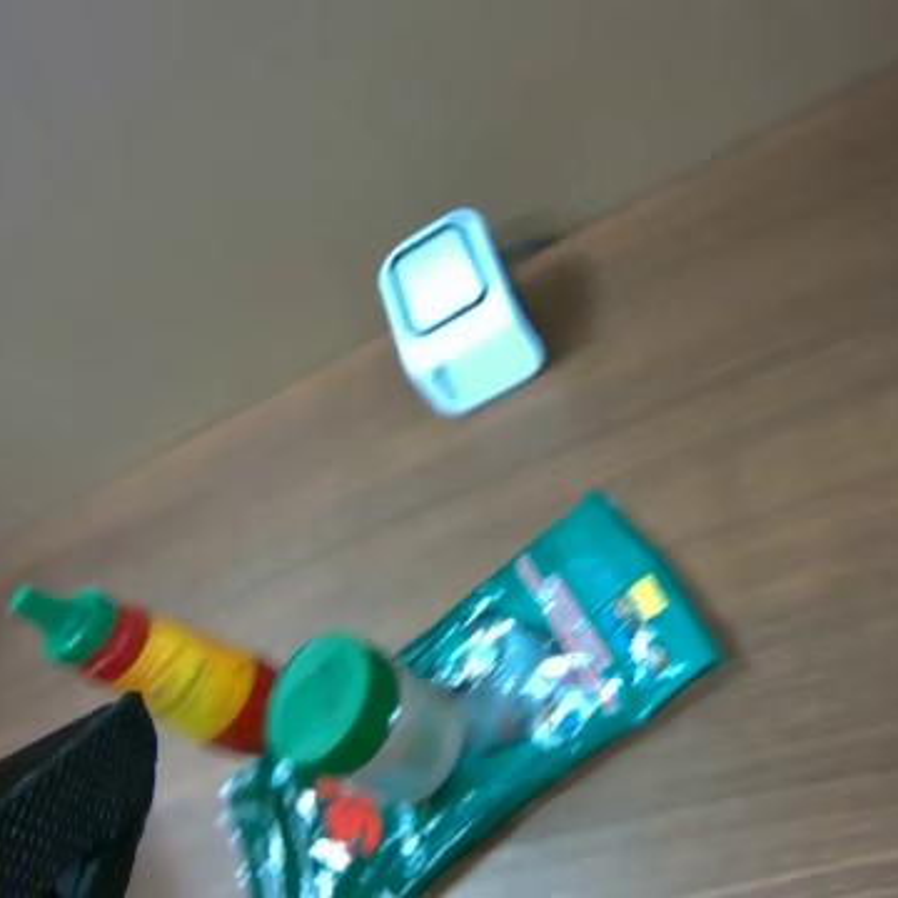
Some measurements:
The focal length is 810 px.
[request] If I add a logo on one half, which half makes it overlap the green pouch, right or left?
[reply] Right.
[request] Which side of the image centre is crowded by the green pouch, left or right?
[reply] Right.
